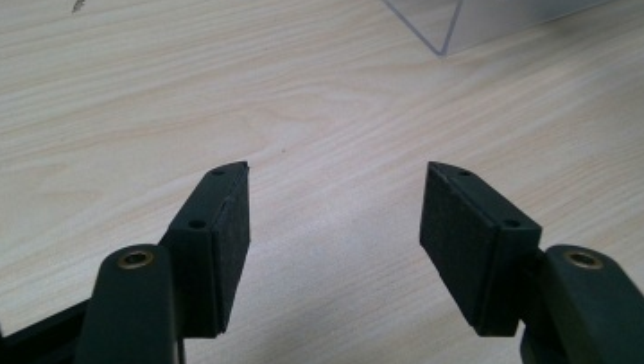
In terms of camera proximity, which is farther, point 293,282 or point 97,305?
point 293,282

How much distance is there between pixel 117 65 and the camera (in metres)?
0.20

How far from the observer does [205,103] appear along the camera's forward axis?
190mm

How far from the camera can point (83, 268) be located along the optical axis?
141mm

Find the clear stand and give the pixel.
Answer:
[469, 13]

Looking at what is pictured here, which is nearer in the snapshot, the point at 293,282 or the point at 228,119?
the point at 293,282

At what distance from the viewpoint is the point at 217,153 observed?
17.2 cm

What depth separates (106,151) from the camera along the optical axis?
171mm

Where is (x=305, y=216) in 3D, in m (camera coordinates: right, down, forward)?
(-0.007, 0.014, 0.156)

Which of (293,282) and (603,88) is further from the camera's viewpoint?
(603,88)

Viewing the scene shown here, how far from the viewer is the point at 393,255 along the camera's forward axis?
14.8 cm

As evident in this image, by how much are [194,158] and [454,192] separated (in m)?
0.12

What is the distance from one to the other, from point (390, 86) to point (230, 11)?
0.11 metres

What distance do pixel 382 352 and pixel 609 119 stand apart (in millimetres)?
161

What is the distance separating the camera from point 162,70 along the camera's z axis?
0.20 m

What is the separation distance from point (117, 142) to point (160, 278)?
5.08 inches

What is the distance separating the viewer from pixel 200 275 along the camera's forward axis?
0.257 feet

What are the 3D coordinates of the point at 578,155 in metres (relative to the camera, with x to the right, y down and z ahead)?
(0.116, -0.012, 0.178)
